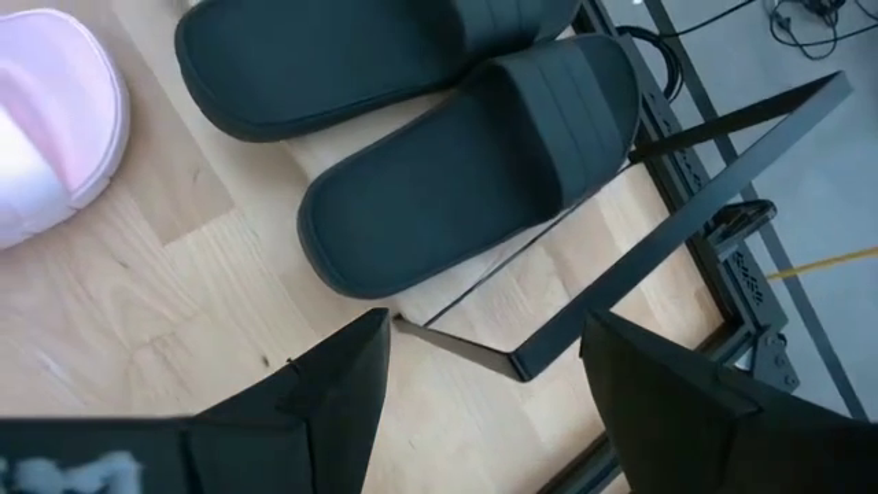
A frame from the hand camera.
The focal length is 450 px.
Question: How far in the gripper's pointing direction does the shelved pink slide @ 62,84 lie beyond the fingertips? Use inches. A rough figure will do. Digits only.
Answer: 6

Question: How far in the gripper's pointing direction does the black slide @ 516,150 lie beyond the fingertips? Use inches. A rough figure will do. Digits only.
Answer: 6

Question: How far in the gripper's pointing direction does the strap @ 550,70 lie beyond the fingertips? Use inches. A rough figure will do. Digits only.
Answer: 6

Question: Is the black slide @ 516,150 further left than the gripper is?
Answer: Nope

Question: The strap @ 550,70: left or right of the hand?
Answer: right

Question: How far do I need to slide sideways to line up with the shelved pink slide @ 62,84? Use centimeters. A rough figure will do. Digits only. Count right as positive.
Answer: -21

